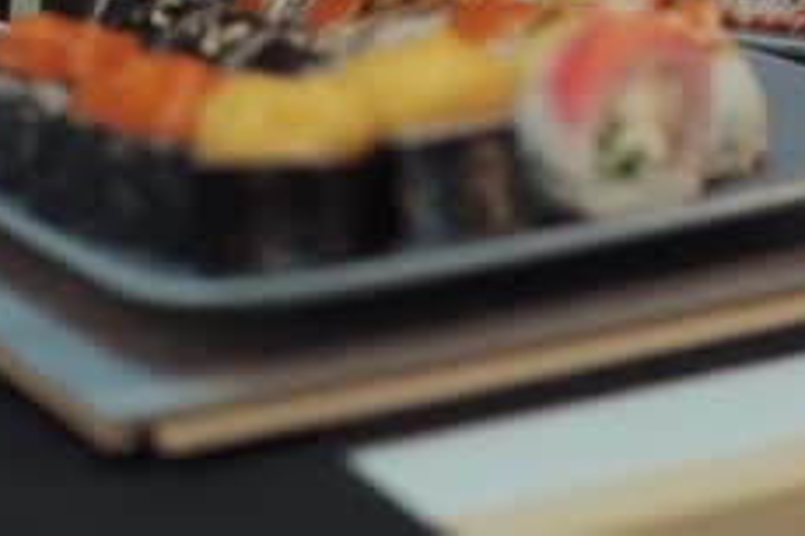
[INFO] the black seaweed roll at pixel (288, 176) grasp width: 4.1 cm
[INFO] depth reading for the black seaweed roll at pixel (288, 176): 93.1 cm
[INFO] 3D distance between the assorted sushi platter at pixel (299, 92) and the black seaweed roll at pixel (288, 176): 2.4 cm
[INFO] the assorted sushi platter at pixel (299, 92) observed depth: 94.8 cm
